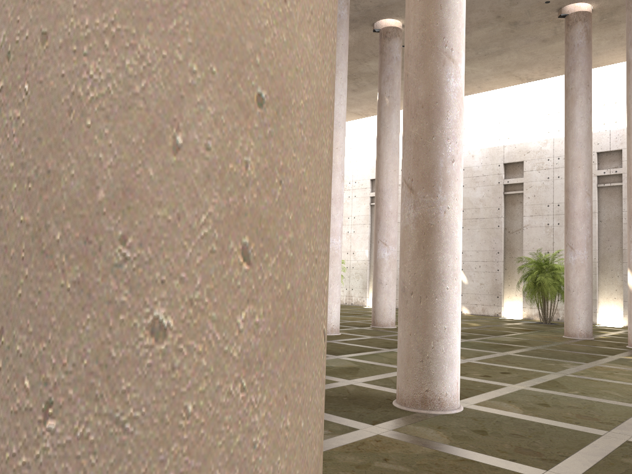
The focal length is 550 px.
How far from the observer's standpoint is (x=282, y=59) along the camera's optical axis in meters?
0.96

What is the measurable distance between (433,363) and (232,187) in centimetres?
624

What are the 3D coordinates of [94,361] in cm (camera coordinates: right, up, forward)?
(-32, -18, 79)

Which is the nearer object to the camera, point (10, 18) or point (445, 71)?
point (10, 18)

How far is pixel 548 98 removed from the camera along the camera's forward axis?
2513 cm

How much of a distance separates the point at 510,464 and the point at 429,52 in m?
4.89

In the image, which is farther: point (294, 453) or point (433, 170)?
point (433, 170)

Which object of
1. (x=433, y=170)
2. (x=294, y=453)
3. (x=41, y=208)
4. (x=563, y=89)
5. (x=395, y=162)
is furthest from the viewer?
(x=563, y=89)

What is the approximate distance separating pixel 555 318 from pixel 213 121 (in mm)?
25937

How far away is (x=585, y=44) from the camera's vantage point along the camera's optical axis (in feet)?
56.6

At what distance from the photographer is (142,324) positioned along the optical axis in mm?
805

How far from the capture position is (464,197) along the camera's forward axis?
2762 cm

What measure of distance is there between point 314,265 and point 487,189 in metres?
27.2

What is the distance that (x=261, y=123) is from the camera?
3.00 ft

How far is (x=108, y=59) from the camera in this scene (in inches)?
32.3

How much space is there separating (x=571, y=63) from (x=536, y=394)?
13.2 metres

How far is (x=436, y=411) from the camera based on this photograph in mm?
6634

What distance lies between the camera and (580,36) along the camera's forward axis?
17.3m

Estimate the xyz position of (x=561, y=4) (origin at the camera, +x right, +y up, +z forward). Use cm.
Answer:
(780, 739, 1736)

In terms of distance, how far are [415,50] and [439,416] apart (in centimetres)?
461

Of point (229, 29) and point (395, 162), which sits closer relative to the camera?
point (229, 29)

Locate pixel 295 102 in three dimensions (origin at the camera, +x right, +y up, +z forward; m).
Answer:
(-0.04, 0.24, 0.98)

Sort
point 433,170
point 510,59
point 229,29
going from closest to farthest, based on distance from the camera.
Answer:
point 229,29, point 433,170, point 510,59
